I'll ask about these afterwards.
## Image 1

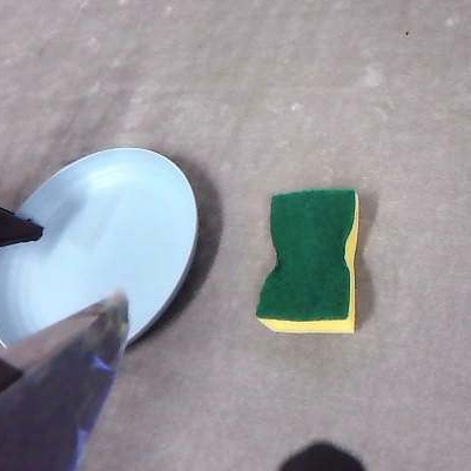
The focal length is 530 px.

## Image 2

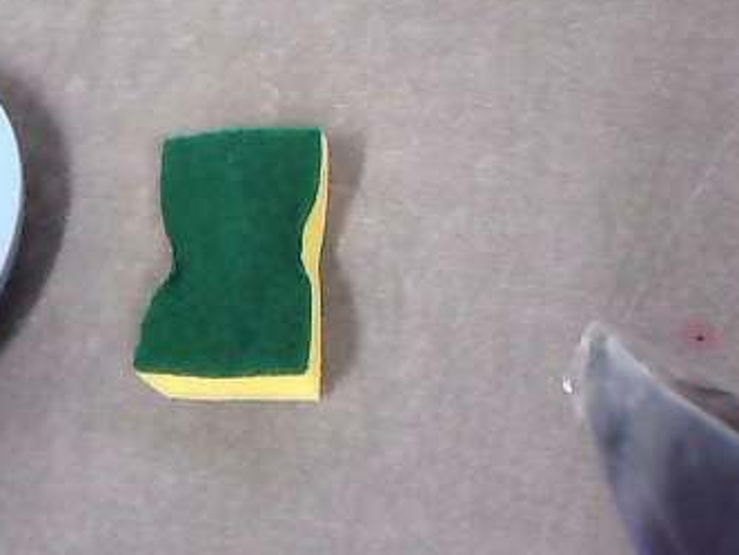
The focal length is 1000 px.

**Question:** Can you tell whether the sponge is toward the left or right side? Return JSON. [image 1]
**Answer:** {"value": "right"}

